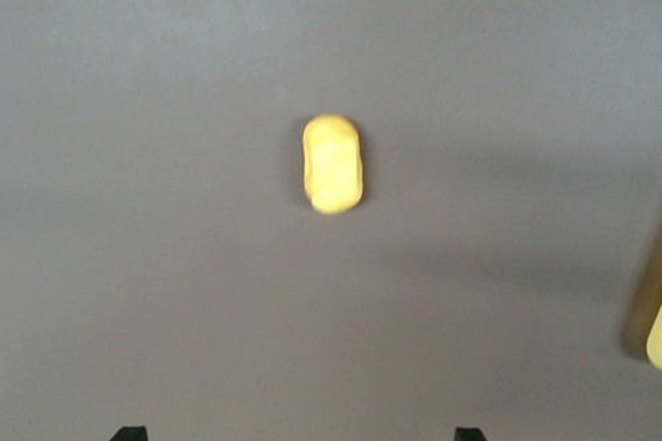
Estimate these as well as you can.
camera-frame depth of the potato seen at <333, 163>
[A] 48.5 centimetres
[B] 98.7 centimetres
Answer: A
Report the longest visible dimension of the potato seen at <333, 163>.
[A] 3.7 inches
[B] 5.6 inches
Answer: A
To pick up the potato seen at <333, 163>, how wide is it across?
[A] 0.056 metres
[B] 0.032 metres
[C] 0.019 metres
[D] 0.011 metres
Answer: A
